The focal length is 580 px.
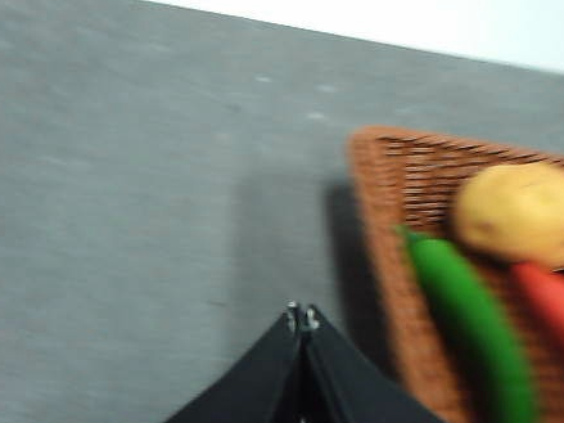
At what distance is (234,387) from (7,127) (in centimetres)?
36.4

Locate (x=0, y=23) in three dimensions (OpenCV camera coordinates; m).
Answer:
(-0.258, -0.173, 0.548)

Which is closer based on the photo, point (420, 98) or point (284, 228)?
point (284, 228)

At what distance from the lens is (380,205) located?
293mm

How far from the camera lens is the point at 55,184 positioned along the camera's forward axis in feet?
1.174

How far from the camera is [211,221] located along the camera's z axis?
1.176ft

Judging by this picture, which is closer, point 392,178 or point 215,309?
point 215,309

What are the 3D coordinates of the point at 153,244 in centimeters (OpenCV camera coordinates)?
(-7.2, 1.9, 33.0)

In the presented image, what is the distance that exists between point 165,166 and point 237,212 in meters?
0.066

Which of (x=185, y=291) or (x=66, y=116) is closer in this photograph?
(x=185, y=291)

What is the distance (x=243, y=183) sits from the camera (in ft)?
1.323

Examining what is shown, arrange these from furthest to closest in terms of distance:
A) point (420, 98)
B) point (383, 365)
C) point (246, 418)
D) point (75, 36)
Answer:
point (420, 98)
point (75, 36)
point (383, 365)
point (246, 418)

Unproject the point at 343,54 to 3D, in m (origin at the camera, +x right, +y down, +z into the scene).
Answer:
(0.073, -0.186, 0.686)

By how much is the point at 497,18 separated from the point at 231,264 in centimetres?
59.6

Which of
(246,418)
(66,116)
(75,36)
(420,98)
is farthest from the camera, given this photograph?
(420,98)

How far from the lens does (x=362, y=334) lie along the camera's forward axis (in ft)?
0.996

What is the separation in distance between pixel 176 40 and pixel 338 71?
17.4 cm

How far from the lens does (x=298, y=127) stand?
0.495 meters

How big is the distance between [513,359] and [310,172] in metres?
0.221

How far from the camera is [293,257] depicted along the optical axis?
0.345 metres

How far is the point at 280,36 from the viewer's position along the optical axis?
0.693m

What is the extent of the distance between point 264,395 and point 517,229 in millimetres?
272

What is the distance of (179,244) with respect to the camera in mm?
335
